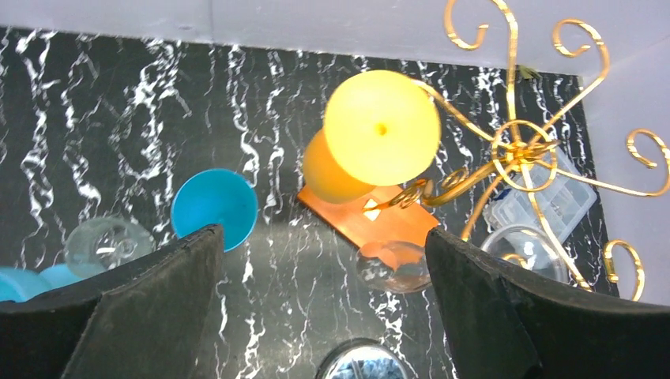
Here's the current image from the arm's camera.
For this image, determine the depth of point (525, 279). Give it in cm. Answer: 8.8 centimetres
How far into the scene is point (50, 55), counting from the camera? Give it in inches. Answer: 18.6 inches
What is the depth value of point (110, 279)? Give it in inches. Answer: 3.5 inches
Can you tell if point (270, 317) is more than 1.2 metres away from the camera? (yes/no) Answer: no
